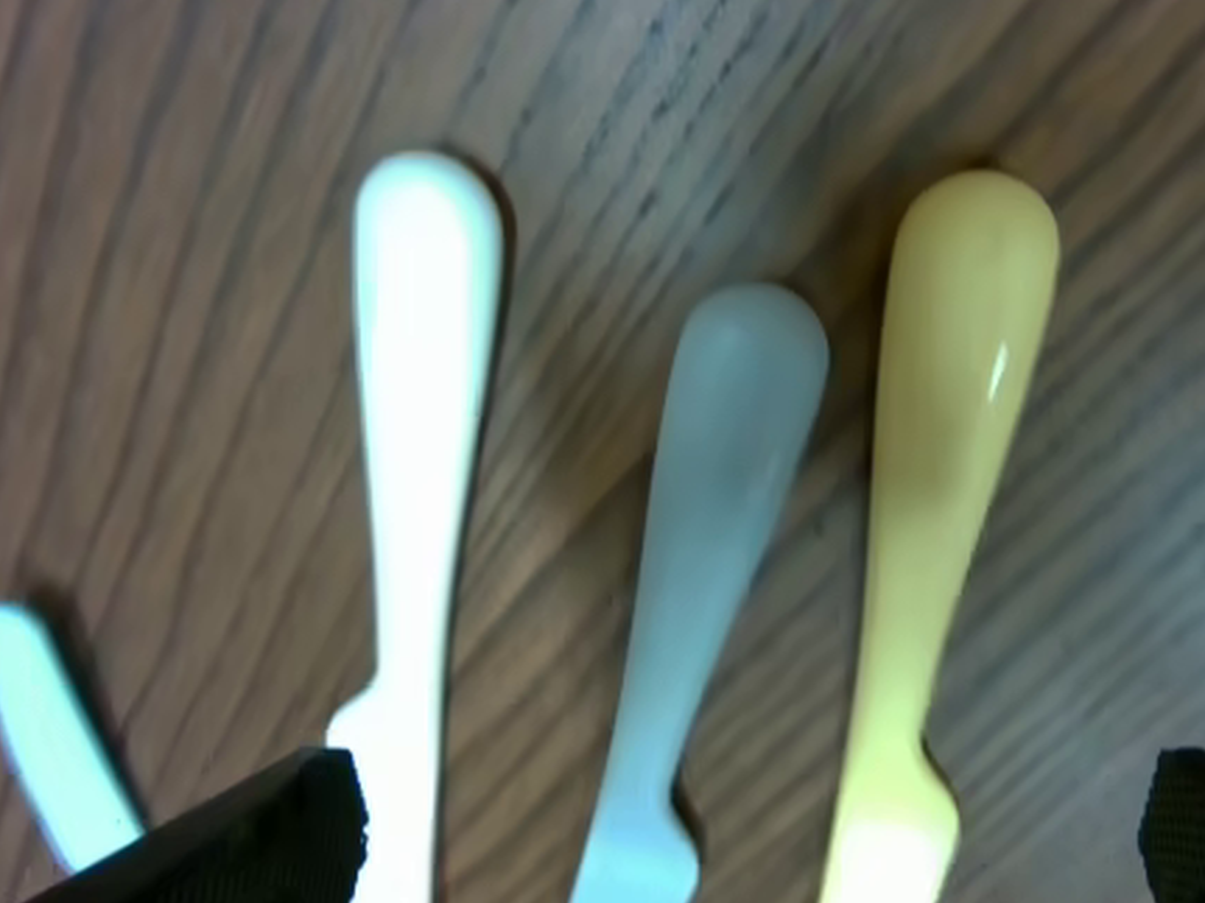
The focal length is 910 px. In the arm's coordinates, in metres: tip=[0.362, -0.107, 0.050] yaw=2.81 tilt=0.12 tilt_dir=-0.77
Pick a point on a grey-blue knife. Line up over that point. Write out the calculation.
Grey-blue knife: at (725, 532)
Going straight down, the gripper lands at: (778, 551)
Gap right in the image ≈ -0.009 m
Gap up in the image ≈ 0.004 m
Image right, in the arm's axes = (cos(yaw), sin(yaw)) = (cos(2.81), sin(2.81)) = (-0.946, 0.326)
Image up, in the arm's axes = (-sin(yaw), cos(yaw)) = (-0.326, -0.946)
Move = gap right · image right + gap up · image up = -0.009 · (-0.946, 0.326) + 0.004 · (-0.326, -0.946) = (0.007, -0.007) m
Target = tip + move = (0.362, -0.107) + (0.007, -0.007) = (0.369, -0.114) m
Distance to move = √(0.007² + (-0.007)²) = 0.010 m
Already lined up (within 0.02 m)? 0.010 < 0.02, so yes
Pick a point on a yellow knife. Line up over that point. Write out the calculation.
Yellow knife: at (957, 473)
Going straight down, the gripper lands at: (778, 551)
Gap right in the image ≈ 0.027 m
Gap up in the image ≈ 0.018 m
Image right, in the arm's axes = (cos(yaw), sin(yaw)) = (cos(2.81), sin(2.81)) = (-0.946, 0.326)
Image up, in the arm's axes = (-sin(yaw), cos(yaw)) = (-0.326, -0.946)
Move = gap right · image right + gap up · image up = 0.027 · (-0.946, 0.326) + 0.018 · (-0.326, -0.946) = (-0.031, -0.008) m
Target = tip + move = (0.362, -0.107) + (-0.031, -0.008) = (0.331, -0.115) m
Distance to move = √((-0.031)² + (-0.008)²) = 0.032 m
Already lined up (within 0.02 m)? 0.032 ≥ 0.02, so no
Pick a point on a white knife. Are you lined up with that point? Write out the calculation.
White knife: at (426, 389)
Going straight down, the gripper lands at: (778, 551)
Gap right in the image ≈ -0.057 m
Gap up in the image ≈ 0.026 m
Image right, in the arm's axes = (cos(yaw), sin(yaw)) = (cos(2.81), sin(2.81)) = (-0.946, 0.326)
Image up, in the arm's axes = (-sin(yaw), cos(yaw)) = (-0.326, -0.946)
Move = gap right · image right + gap up · image up = -0.057 · (-0.946, 0.326) + 0.026 · (-0.326, -0.946) = (0.045, -0.043) m
Target = tip + move = (0.362, -0.107) + (0.045, -0.043) = (0.407, -0.150) m
Distance to move = √(0.045² + (-0.043)²) = 0.062 m
Lined up (within 0.02 m)? 0.062 ≥ 0.02, so no
